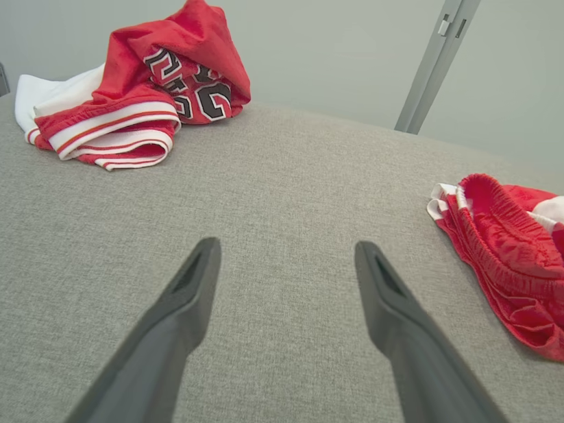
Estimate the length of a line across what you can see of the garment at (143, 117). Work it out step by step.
True span ≈ 10.9 cm
Edge pixels: (109, 44), (163, 158)
Apparent span = √((163 - 109)² + (158 - 44)²) = 126 px
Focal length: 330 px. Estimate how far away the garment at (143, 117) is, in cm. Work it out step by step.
Distance from the camera = focal length · true span / apparent span = 330 · 10.9 / 126 = 28.5 cm
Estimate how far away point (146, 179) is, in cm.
26.5
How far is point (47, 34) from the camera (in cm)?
68.9
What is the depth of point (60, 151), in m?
0.260
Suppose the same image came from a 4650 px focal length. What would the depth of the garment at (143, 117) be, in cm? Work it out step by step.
Distance from the camera = focal length · true span / apparent span = 4650 · 10.9 / 126 = 402.3 cm
